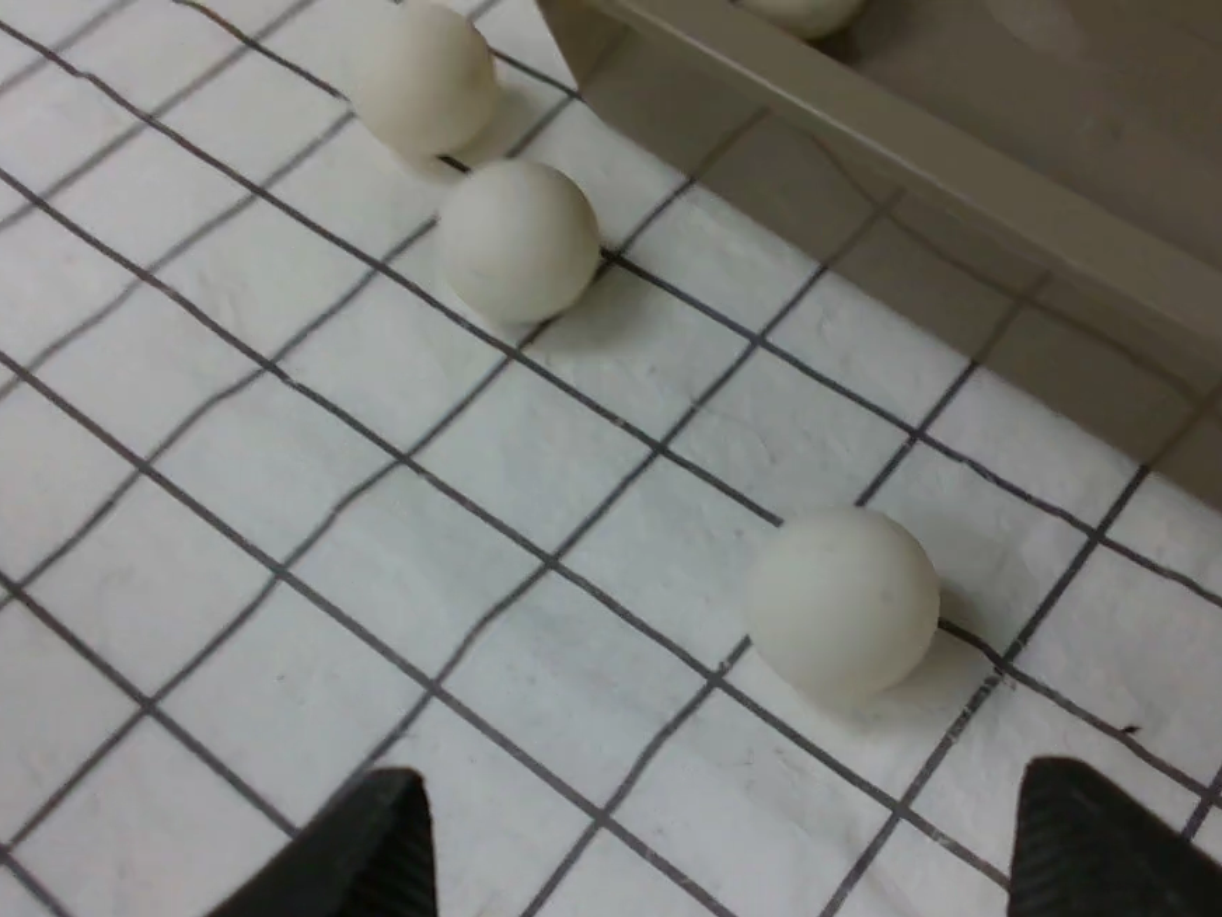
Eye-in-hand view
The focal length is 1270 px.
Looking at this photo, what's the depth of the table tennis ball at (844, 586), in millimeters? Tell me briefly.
The table tennis ball at (844, 586) lies at roughly 249 mm from the camera.
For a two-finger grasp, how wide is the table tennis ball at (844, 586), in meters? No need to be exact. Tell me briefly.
In reality, the table tennis ball at (844, 586) is 0.04 m wide.
